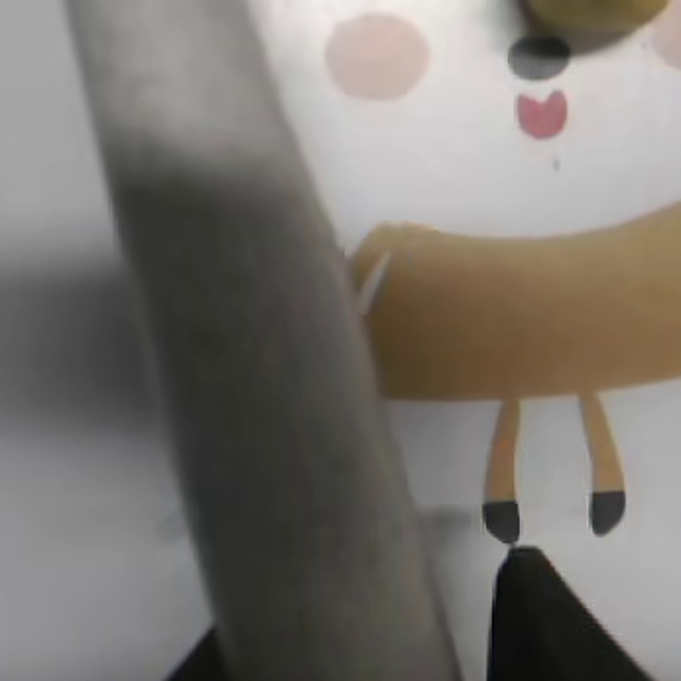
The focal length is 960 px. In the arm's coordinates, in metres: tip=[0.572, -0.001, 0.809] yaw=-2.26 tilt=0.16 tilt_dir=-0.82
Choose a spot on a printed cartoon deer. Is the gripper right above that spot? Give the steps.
Printed cartoon deer: pixel (556, 327)
Spot straight below the gripper: (401, 639)
Gap right in the picture ≈ 0.023 m
Gap up in the picture ≈ 0.035 m
Picture right, in the arm's axes = (cos(yaw), sin(yaw)) = (cos(-2.26), sin(-2.26)) = (-0.636, -0.772)
Picture up, in the arm's axes = (-sin(yaw), cos(yaw)) = (0.772, -0.636)
Move = gap right * picture right + gap up * picture up = 0.023 * (-0.636, -0.772) + 0.035 * (0.772, -0.636) = (0.012, -0.040) m
Target = tip + move = (0.572, -0.001) + (0.012, -0.040) = (0.584, -0.041) m
Length of the move = sqrt(0.012^2 + (-0.040)^2) = 0.042 m
Lined up (within 0.02 m)? 0.042 >= 0.02, so no
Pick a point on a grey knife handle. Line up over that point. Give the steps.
Grey knife handle: pixel (270, 394)
Spot straight below the gripper: (401, 639)
Gap right in the picture ≈ -0.012 m
Gap up in the picture ≈ 0.038 m
Picture right, in the arm's axes = (cos(yaw), sin(yaw)) = (cos(-2.26), sin(-2.26)) = (-0.636, -0.772)
Picture up, in the arm's axes = (-sin(yaw), cos(yaw)) = (0.772, -0.636)
Move = gap right * picture right + gap up * picture up = -0.012 * (-0.636, -0.772) + 0.038 * (0.772, -0.636) = (0.037, -0.015) m
Target = tip + move = (0.572, -0.001) + (0.037, -0.015) = (0.609, -0.016) m
Length of the move = sqrt(0.037^2 + (-0.015)^2) = 0.040 m
Already lined up (within 0.02 m)? 0.040 >= 0.02, so no
